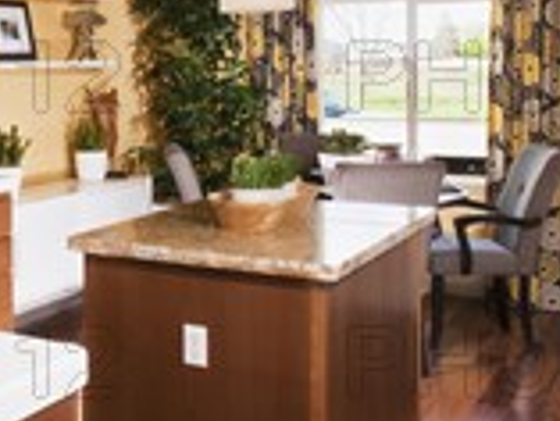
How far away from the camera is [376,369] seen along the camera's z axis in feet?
10.8

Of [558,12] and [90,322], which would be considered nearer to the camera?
[90,322]

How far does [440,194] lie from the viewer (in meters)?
5.57

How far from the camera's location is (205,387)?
295cm

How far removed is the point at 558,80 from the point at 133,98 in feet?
7.40

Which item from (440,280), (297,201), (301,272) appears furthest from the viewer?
(440,280)

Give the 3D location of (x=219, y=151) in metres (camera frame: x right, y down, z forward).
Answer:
(-0.35, -0.33, 6.55)

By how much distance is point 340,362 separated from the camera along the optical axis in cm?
296

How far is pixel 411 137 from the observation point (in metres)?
6.84

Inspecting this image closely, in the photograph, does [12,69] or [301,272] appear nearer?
[301,272]

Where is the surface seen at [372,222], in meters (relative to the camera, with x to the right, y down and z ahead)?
(0.25, 0.04, 3.48)

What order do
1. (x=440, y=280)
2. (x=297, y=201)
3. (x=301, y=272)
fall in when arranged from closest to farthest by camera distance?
(x=301, y=272)
(x=297, y=201)
(x=440, y=280)

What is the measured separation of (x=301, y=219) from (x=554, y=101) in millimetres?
3055

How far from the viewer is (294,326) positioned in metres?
2.83

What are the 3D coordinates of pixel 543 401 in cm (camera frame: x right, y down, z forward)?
(95, 72, 468)

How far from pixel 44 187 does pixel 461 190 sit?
2.23m

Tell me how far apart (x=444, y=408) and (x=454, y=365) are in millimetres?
701

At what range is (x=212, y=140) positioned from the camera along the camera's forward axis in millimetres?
6500

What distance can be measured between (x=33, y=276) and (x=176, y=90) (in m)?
1.74

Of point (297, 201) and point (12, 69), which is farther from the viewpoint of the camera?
point (12, 69)

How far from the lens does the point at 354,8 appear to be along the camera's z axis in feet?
22.5

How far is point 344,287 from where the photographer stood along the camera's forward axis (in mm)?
2960

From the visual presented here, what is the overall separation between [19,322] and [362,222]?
240 cm
